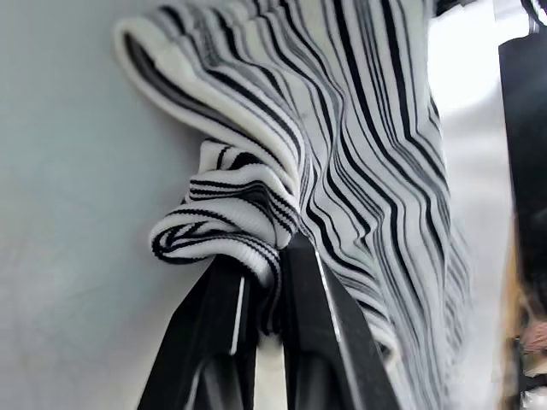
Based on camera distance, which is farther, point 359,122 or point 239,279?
point 359,122

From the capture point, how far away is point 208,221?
0.228 ft

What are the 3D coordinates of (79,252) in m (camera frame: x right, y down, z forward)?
(-0.055, 0.009, 0.074)

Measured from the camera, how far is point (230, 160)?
7.6 centimetres

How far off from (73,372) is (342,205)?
11.3cm

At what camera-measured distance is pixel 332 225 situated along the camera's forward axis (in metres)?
0.117

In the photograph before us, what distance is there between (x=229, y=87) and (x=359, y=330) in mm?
71

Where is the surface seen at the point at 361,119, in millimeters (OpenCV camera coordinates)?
(44, -48, 125)

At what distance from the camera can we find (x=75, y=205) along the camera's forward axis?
0.073 m

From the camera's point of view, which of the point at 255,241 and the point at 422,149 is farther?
the point at 422,149

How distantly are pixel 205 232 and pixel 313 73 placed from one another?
78 mm

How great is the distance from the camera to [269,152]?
7.5 cm

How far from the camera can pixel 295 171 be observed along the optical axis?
80 millimetres

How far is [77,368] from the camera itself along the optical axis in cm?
7.4

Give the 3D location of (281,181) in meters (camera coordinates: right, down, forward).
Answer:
(0.003, -0.011, 0.075)

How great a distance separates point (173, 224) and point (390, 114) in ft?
0.400

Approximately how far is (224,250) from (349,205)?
7.7cm

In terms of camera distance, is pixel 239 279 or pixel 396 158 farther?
pixel 396 158

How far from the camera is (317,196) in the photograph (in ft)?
0.363

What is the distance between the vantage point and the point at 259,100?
77mm

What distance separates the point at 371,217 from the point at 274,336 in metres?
0.086
